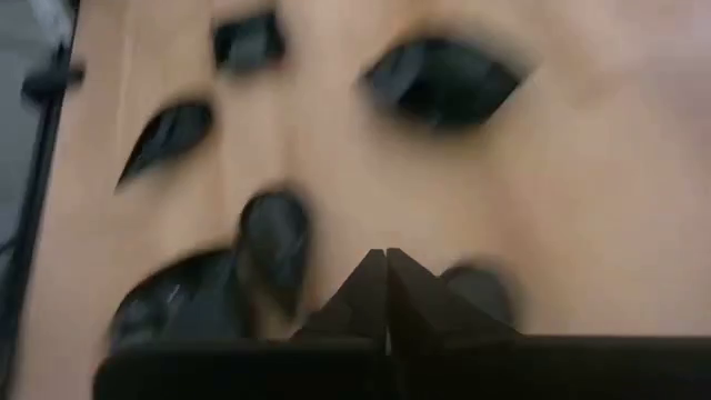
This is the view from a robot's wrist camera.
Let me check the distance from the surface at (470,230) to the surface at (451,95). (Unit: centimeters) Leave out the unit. 9.0
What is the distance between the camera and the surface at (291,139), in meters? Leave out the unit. 0.265
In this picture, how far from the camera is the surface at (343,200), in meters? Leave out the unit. 0.240
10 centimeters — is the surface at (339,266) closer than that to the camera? no
